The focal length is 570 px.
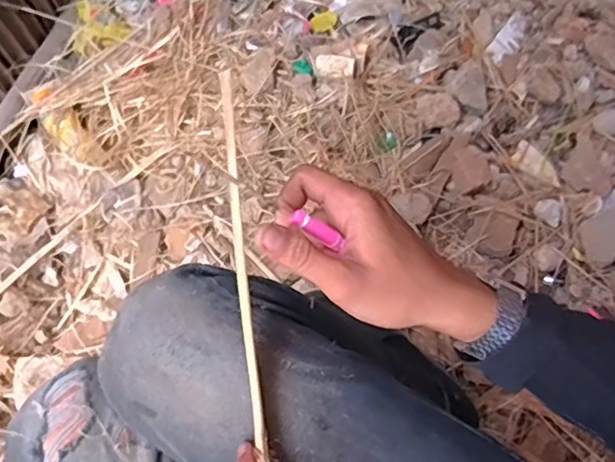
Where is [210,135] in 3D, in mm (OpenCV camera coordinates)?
(-172, -168, 1013)

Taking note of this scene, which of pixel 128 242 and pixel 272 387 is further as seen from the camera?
pixel 128 242

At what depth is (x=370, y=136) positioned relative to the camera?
0.96 m

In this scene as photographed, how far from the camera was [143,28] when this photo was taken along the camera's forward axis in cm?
104.5

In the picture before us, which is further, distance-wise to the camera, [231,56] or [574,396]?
[231,56]

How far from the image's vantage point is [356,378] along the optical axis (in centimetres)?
40.5

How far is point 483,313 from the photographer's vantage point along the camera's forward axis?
0.36 m

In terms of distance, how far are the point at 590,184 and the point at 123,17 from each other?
909 millimetres

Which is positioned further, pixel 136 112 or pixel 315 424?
pixel 136 112

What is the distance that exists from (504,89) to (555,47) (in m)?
0.12

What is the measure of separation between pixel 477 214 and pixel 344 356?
1.846 feet

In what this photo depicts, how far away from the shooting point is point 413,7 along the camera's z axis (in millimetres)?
1135

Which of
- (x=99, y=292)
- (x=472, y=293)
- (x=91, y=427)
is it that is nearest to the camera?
(x=472, y=293)

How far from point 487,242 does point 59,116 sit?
76.5 centimetres

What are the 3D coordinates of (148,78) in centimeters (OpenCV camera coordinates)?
(-27.8, -26.6, 100.2)

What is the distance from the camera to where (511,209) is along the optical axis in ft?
2.99

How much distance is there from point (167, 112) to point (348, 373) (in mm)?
740

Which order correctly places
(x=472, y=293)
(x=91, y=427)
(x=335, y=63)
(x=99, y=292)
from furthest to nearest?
(x=335, y=63)
(x=99, y=292)
(x=91, y=427)
(x=472, y=293)

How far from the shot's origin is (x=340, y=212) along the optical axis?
14.43 inches

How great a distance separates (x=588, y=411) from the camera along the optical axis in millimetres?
398

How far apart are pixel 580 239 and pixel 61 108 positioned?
901mm

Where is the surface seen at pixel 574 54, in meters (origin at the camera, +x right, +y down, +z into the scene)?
(0.475, -0.313, 1.002)

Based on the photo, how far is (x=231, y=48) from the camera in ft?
3.45
